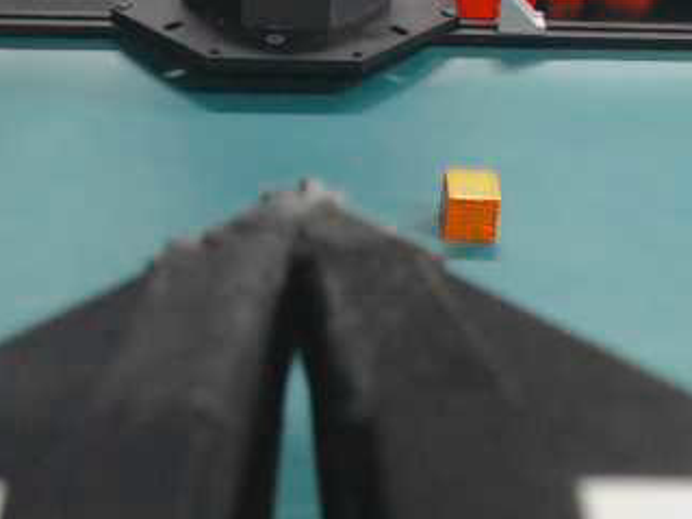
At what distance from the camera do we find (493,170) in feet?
2.196

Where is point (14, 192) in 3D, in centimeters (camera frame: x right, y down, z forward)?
(-15.1, -3.0, 62.0)

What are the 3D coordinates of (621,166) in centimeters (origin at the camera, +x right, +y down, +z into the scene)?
(13.5, -4.6, 68.5)

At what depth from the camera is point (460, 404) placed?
7.5cm

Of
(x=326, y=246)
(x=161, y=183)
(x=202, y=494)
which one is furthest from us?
(x=161, y=183)

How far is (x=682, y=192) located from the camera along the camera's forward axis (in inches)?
26.37

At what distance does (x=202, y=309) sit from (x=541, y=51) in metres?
0.705

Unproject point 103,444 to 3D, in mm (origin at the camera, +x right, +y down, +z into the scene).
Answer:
(-12, 9, 70)

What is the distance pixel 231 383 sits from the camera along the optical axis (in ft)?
0.255

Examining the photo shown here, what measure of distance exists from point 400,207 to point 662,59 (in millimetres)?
228

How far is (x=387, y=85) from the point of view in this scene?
72.7 cm

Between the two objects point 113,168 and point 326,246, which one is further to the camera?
point 113,168

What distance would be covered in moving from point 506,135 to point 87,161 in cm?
20.9

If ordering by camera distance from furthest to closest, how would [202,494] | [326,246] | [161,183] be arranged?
[161,183] → [326,246] → [202,494]

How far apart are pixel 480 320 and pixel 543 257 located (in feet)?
1.748

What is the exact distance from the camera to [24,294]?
22.04 inches

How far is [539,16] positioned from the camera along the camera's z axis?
0.785m

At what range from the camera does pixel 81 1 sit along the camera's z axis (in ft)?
2.539

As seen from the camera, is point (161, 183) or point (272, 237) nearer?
point (272, 237)

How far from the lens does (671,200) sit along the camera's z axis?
0.661 m

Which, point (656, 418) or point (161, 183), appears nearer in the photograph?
point (656, 418)

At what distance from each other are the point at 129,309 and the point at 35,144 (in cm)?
58.4
